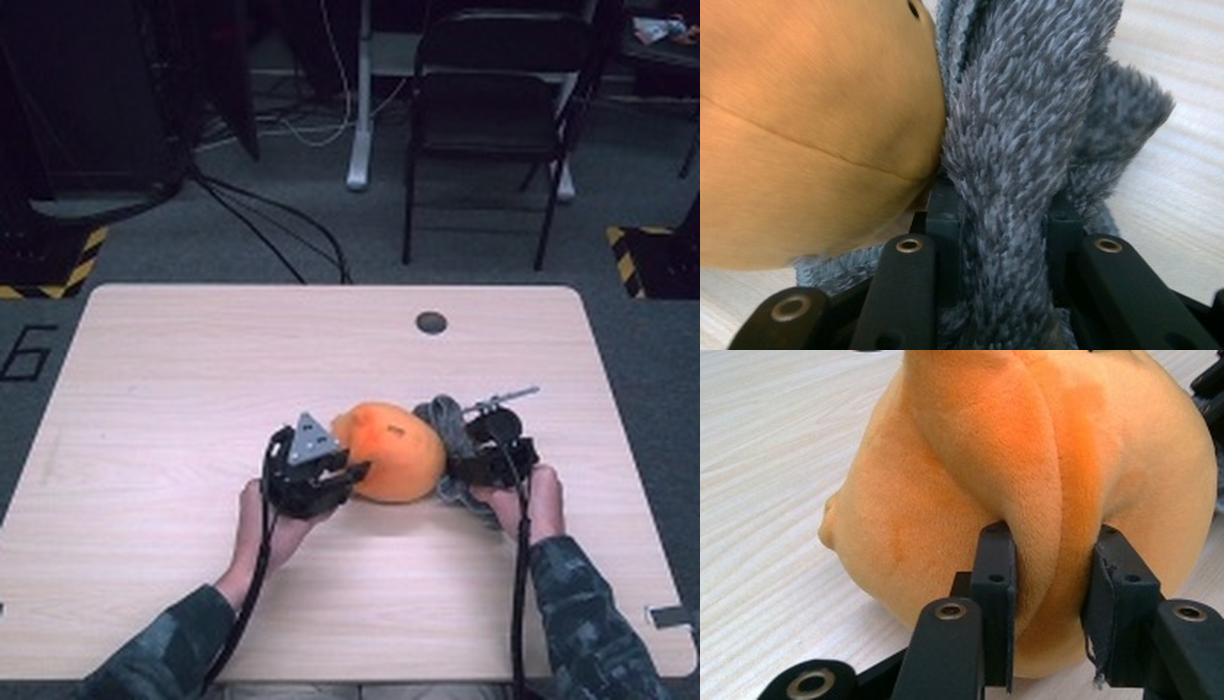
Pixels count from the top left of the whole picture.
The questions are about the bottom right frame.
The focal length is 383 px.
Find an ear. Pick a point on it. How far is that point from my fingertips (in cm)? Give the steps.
Where the fingertips would meet: pixel (1047, 559), depth: about 11.4 cm
Ear: pixel (976, 421), depth: about 10.0 cm
Forward = object depth - fingertip depth = 10.0 - 11.4 = -1.4 cm
Right of the fingertips: about -2.0 cm
Down from the fingertips: about -3.7 cm
Distance = sqrt(forward^2 + right^2 + down^2) = sqrt((-1.4)^2 + (-2.0)^2 + (-3.7)^2) = 4.4 cm
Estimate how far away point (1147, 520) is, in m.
0.115
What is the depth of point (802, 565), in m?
0.187
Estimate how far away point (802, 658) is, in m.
0.158
